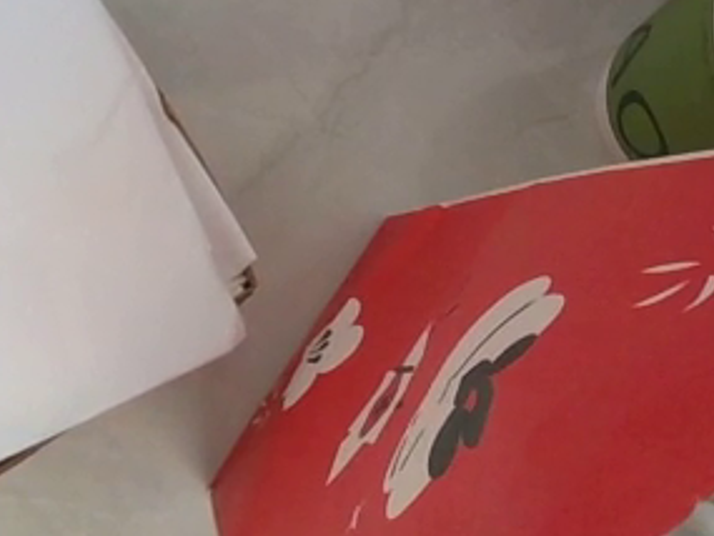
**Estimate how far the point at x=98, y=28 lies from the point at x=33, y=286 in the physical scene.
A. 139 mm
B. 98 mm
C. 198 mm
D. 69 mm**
D. 69 mm

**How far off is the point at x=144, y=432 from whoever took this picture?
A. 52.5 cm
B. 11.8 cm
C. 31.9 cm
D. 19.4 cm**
C. 31.9 cm

